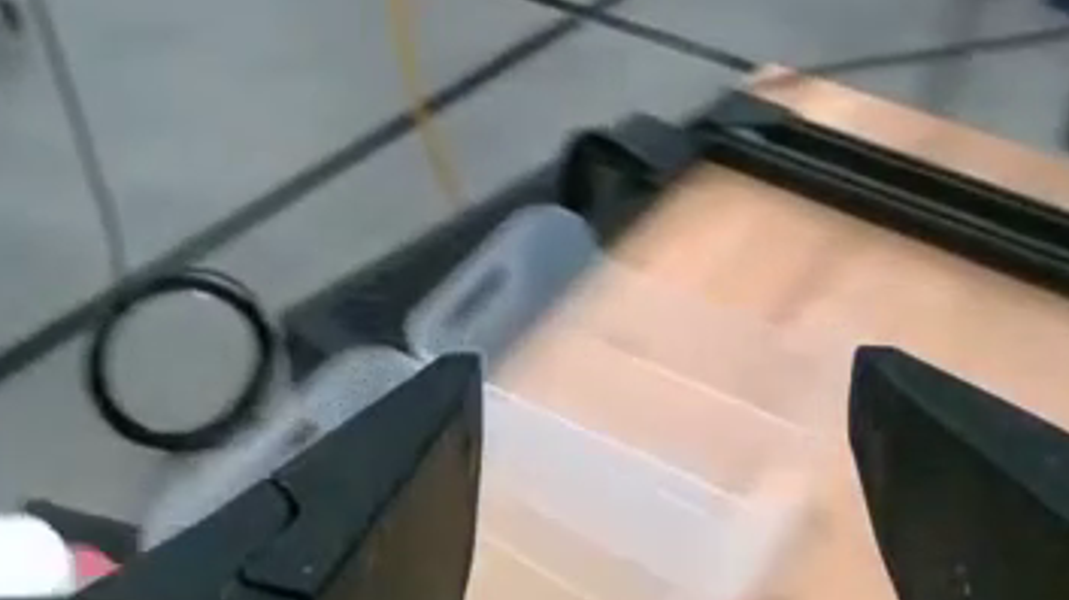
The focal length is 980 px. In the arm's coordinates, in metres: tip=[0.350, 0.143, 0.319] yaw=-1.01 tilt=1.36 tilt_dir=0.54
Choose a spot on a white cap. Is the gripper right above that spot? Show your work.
White cap: pixel (4, 562)
Spot straight below the gripper: below the image
Error right in the image ~ -0.149 m
Error up in the image ~ 0.085 m
Image right, in the arm's axes = (cos(yaw), sin(yaw)) = (cos(-1.01), sin(-1.01)) = (0.532, -0.847)
Image up, in the arm's axes = (-sin(yaw), cos(yaw)) = (0.847, 0.532)
Move = error right * image right + error up * image up = -0.149 * (0.532, -0.847) + 0.085 * (0.847, 0.532) = (-0.007, 0.171) m
Goal = tip + move = (0.350, 0.143) + (-0.007, 0.171) = (0.343, 0.314) m
Length of the move = sqrt((-0.007)**2 + 0.171**2) = 0.171 m
Lined up (within 0.02 m)? 0.171 >= 0.02, so no
